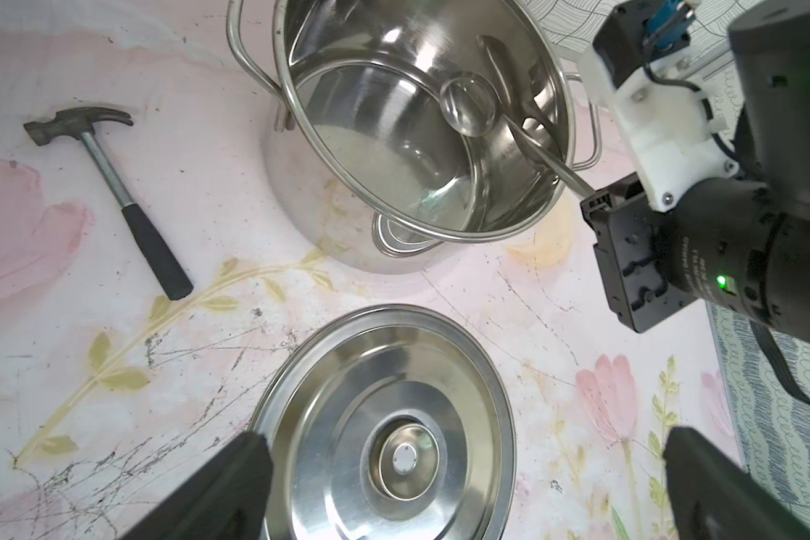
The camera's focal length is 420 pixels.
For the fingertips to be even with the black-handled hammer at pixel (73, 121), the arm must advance 27 centimetres.
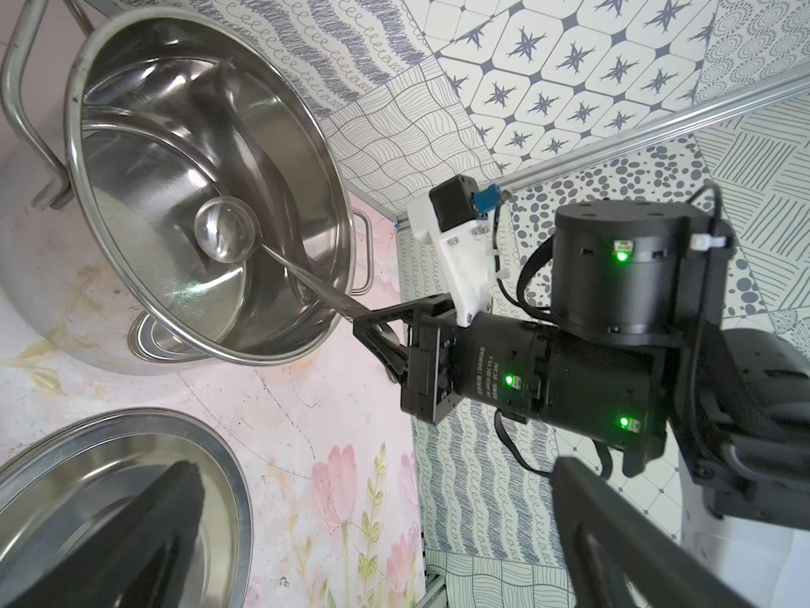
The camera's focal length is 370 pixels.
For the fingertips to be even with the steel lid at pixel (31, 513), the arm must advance 10 centimetres.
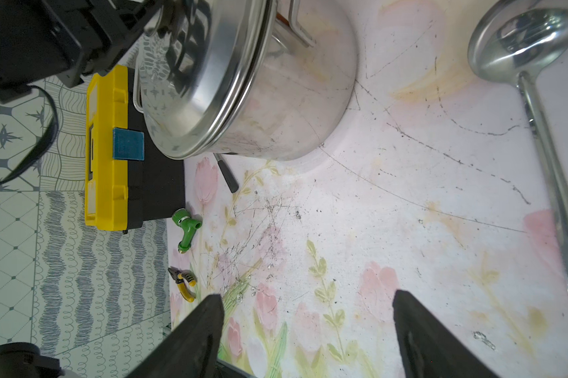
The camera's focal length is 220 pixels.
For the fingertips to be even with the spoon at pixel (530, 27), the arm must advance 15 centimetres.
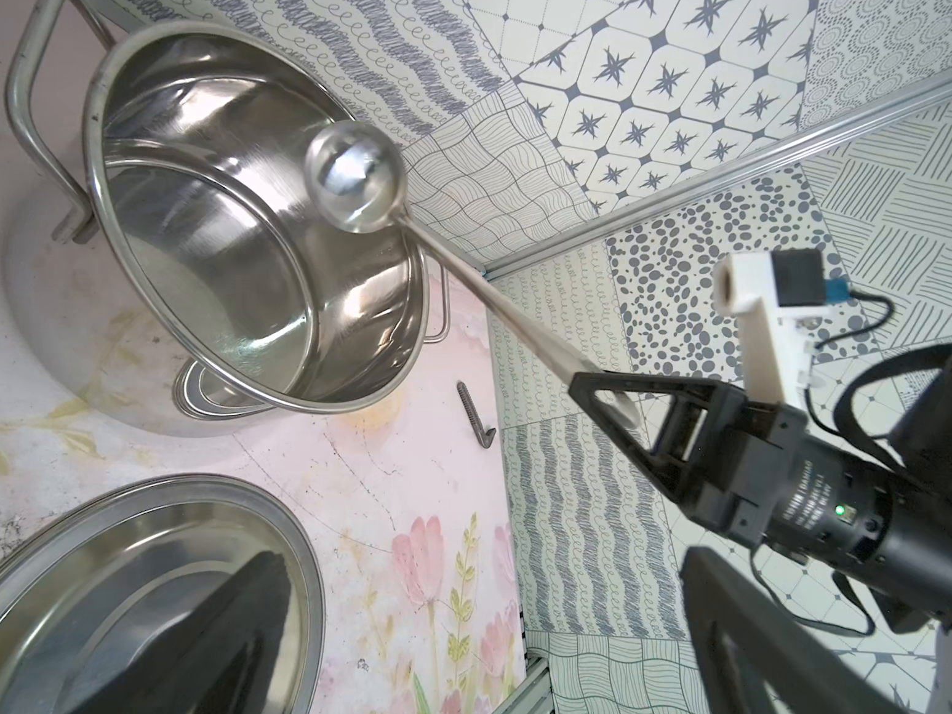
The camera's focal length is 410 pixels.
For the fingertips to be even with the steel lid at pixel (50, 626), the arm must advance 9 centimetres.
